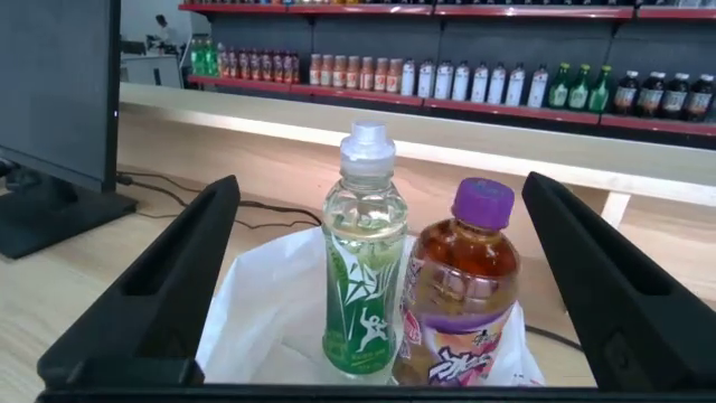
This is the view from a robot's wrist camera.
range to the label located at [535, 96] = 1.657 m
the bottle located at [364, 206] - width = 0.051 m
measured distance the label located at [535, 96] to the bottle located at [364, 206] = 1.713 m
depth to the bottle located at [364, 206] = 0.225 m
